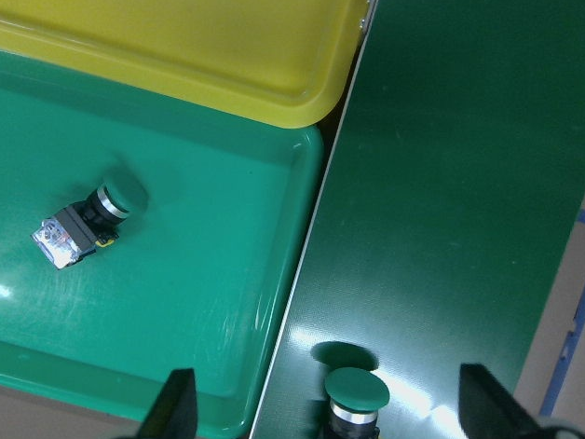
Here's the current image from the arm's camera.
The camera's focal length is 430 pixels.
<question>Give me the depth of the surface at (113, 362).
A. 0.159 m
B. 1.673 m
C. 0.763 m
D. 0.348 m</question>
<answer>D.</answer>
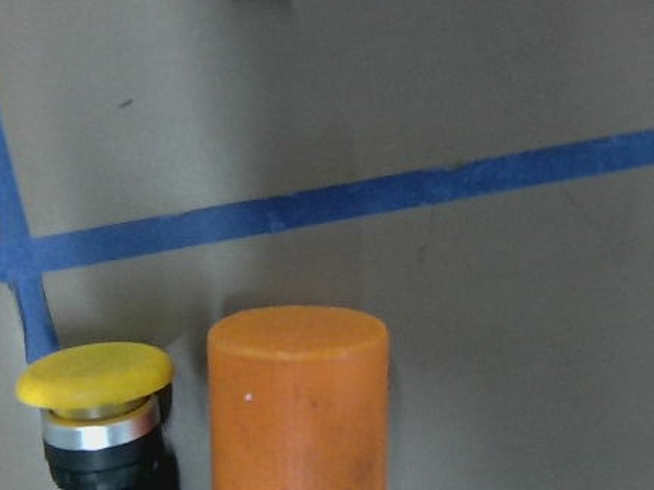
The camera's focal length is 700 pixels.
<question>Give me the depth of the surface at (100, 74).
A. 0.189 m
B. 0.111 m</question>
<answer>A.</answer>
